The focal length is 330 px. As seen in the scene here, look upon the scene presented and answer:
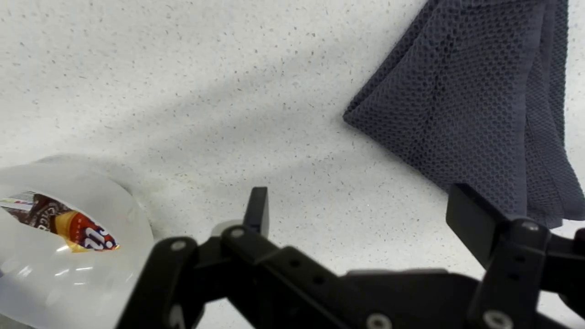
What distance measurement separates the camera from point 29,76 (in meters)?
0.312

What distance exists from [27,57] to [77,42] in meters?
0.054

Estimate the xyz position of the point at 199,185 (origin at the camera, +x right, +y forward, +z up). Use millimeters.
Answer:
(-104, 360, -27)

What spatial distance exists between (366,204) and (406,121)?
0.400 feet

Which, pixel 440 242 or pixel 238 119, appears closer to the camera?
pixel 238 119

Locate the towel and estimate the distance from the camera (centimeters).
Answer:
(480, 104), 27.6 centimeters

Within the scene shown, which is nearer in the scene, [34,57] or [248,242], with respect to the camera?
[248,242]

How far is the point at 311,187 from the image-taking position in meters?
0.350

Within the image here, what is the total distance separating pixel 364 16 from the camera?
26.5cm

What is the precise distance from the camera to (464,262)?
0.385 meters

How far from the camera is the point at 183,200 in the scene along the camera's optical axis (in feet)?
1.218

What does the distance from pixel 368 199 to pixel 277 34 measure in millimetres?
188

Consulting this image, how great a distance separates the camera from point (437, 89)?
0.814ft

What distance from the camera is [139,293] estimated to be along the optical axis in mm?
85

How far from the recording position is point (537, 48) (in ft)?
0.824

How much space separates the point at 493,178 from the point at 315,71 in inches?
7.30

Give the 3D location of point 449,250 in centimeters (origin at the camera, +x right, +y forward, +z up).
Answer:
(17.4, 37.8, -10.2)
